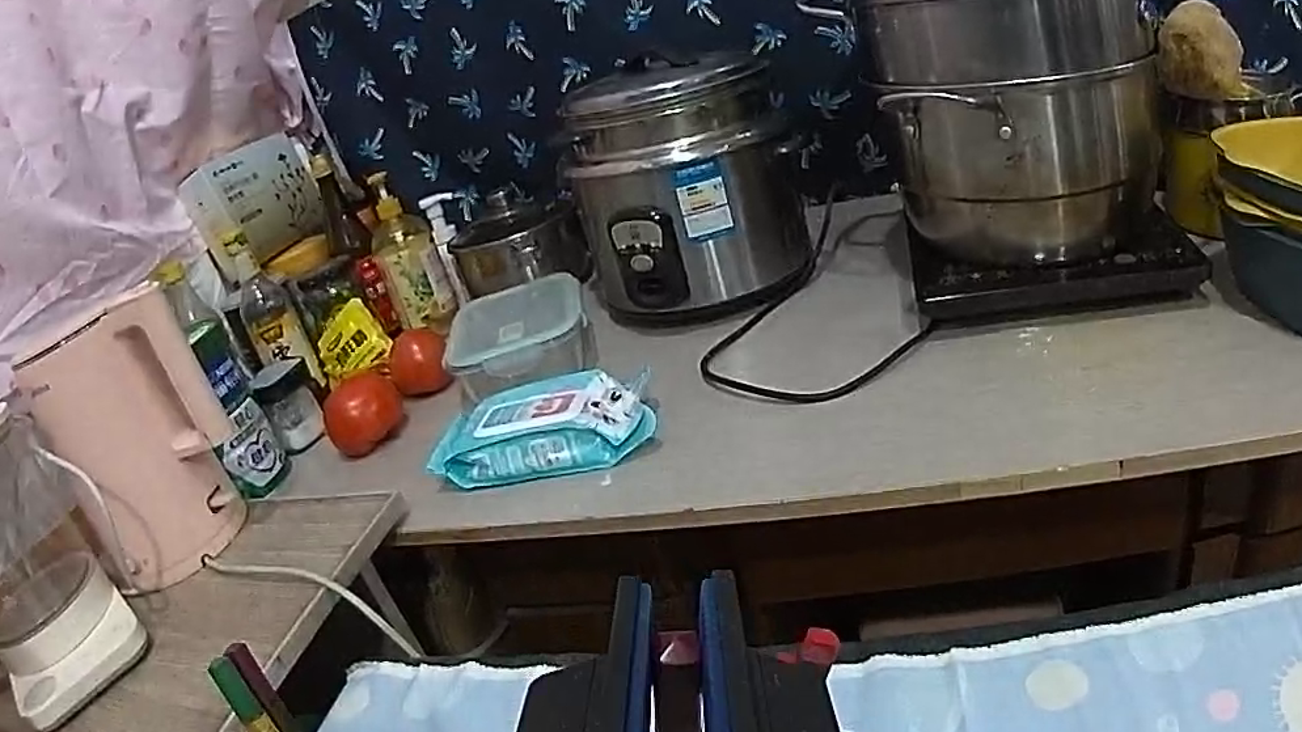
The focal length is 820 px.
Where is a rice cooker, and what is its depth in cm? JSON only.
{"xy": [684, 163], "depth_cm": 77.0}
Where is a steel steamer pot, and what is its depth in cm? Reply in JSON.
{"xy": [1004, 26], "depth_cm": 57.0}
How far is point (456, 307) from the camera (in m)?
1.05
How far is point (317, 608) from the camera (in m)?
0.55
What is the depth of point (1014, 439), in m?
0.55
